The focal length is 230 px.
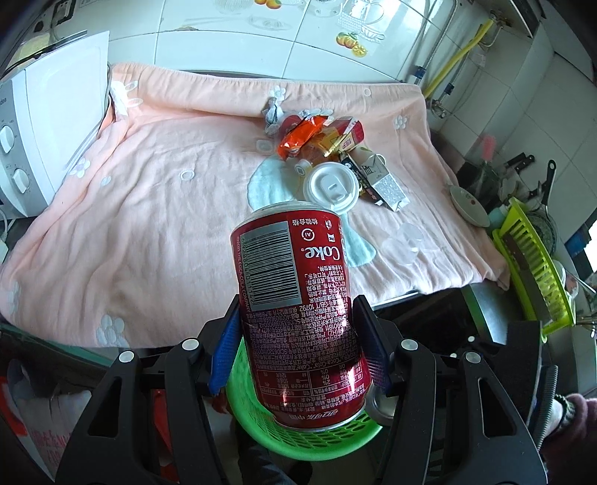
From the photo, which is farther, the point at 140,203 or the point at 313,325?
the point at 140,203

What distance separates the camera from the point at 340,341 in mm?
91

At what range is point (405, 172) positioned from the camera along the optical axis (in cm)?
59.6

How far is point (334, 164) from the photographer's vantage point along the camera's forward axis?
14.38 inches

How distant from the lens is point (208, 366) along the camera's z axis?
0.068m

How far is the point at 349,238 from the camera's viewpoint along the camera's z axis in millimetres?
359

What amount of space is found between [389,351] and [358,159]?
0.431 meters

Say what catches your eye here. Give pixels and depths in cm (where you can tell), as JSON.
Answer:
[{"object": "clear plastic cup", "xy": [405, 243]}, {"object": "white cup lid", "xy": [332, 187], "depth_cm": 36.2}, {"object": "lime dish rack", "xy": [530, 269]}, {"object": "white microwave", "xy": [41, 123]}, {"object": "green mesh basket", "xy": [321, 437]}, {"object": "pink cloth", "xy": [149, 209], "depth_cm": 27.2}]

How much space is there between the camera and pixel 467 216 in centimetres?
55.2

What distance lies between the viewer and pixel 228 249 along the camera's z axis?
0.279 meters

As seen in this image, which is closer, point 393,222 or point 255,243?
point 255,243

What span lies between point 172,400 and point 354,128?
491 mm

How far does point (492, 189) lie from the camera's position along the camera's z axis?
613 mm

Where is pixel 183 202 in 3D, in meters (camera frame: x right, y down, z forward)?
(-0.170, -0.056, 0.300)

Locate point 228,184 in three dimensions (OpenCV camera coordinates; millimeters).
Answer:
(-115, -92, 351)

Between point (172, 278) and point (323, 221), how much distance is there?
0.206 m

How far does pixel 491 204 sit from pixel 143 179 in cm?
101.9

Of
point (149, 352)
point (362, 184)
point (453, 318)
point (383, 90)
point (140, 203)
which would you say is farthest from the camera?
point (453, 318)
